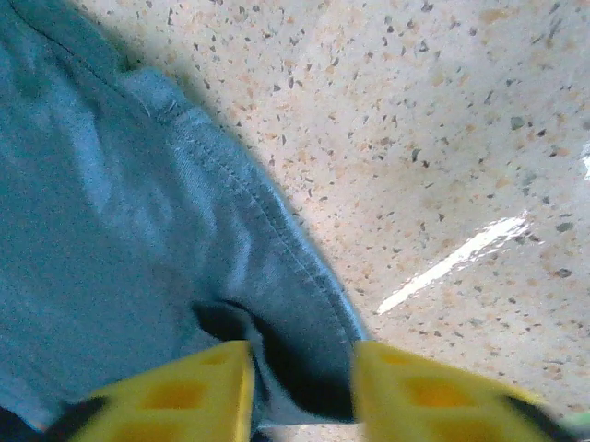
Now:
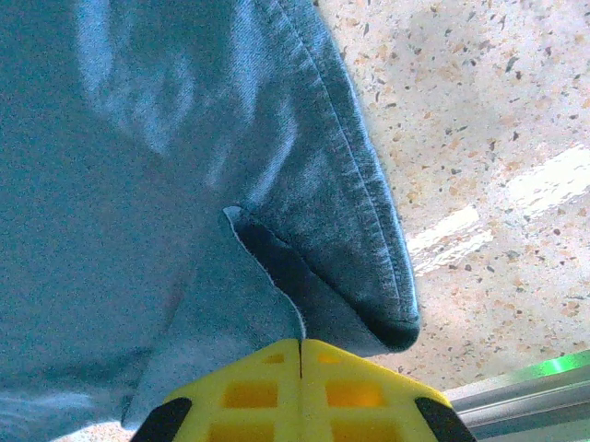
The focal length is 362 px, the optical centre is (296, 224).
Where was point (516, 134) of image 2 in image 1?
[441, 215]
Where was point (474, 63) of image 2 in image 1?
[382, 158]
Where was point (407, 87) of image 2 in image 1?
[331, 182]
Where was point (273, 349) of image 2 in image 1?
on the gripper
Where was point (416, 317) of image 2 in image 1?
hidden
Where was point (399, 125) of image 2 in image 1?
[336, 214]
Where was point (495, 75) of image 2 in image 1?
[404, 165]
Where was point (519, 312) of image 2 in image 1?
[500, 374]
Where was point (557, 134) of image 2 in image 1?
[480, 213]
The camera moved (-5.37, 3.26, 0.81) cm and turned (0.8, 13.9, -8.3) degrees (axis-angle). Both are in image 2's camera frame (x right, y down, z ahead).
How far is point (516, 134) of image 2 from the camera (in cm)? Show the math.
Match in image 1: (441, 215)
Lens distortion: small
Corrected for the turn = (441, 215) rotated by (-0.8, -13.9, 8.3) degrees = (346, 234)
Shift in x = 346 - 516 = -170 px
Pixels from centre = 346 - 296 = 50 px
Depth = (focal length * move right - pixels from centre * move ahead) / shift = (362 * (-5.37) - 50 * 0.81) / (-170) = (-1943.94 - 40.5) / (-170) = -1984.44 / (-170) = 11.7 cm
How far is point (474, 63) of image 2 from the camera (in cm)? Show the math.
Match in image 1: (382, 158)
Lens distortion: small
Corrected for the turn = (382, 158) rotated by (-0.8, -13.9, 8.3) degrees = (301, 172)
Shift in x = 301 - 474 = -173 px
Pixels from centre = 301 - 296 = 5 px
Depth = (focal length * move right - pixels from centre * move ahead) / shift = (362 * (-5.37) - 5 * 0.81) / (-173) = (-1943.94 - 4.05) / (-173) = -1947.99 / (-173) = 11.3 cm
